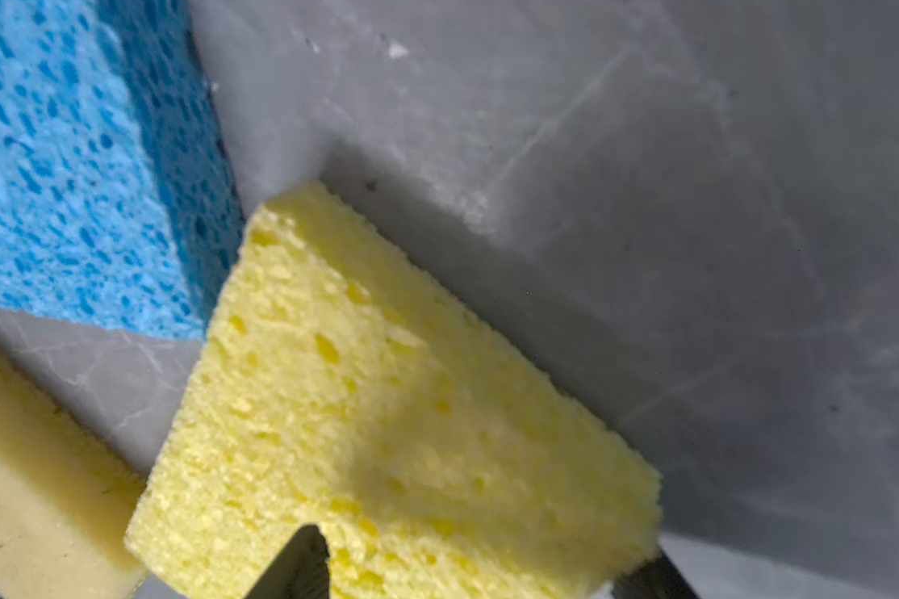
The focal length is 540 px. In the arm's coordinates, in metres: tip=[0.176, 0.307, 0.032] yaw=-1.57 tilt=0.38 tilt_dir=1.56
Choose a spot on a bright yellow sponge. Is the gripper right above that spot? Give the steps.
Bright yellow sponge: at (383, 412)
Where the gripper would land: (463, 553)
Gap right in the picture ≈ -0.014 m
Gap up in the picture ≈ 0.025 m
Picture right, in the arm's axes = (cos(yaw), sin(yaw)) = (cos(-1.57), sin(-1.57)) = (0.001, -1.000)
Picture up, in the arm's axes = (-sin(yaw), cos(yaw)) = (1.000, 0.001)
Move = gap right * picture right + gap up * picture up = -0.014 * (0.001, -1.000) + 0.025 * (1.000, 0.001) = (0.025, 0.014) m
Target = tip + move = (0.176, 0.307) + (0.025, 0.014) = (0.201, 0.321) m
Distance to move = sqrt(0.025^2 + 0.014^2) = 0.029 m
Lined up (within 0.02 m)? 0.029 >= 0.02, so no
